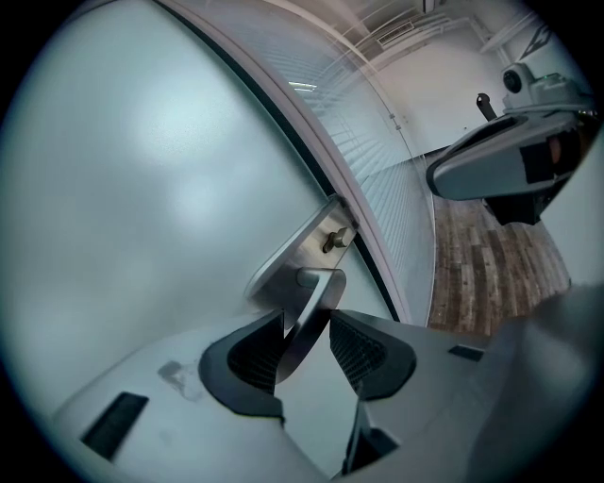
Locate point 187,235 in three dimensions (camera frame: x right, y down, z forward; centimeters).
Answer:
(-10.2, -0.4, 10.4)

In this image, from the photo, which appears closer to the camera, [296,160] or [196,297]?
[196,297]

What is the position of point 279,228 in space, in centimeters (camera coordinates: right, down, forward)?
(-2.8, -1.3, 16.1)

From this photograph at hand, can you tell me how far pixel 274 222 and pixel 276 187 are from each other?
44 millimetres

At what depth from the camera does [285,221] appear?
0.167m

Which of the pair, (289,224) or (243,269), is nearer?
(243,269)

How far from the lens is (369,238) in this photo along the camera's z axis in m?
0.235

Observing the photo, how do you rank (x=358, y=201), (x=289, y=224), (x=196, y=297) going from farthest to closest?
(x=358, y=201)
(x=289, y=224)
(x=196, y=297)

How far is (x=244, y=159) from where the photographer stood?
144 mm

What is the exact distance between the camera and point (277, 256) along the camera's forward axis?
151 mm

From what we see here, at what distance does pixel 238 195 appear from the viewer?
0.136 meters

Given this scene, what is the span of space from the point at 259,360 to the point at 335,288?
0.071 m

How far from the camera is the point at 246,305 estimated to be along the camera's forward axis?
13.7cm

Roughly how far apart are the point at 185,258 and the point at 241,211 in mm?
68

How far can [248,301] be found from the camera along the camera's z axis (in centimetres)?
13.8

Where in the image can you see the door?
(142, 189)

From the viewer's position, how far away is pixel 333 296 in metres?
0.104

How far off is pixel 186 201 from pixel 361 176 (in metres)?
0.331
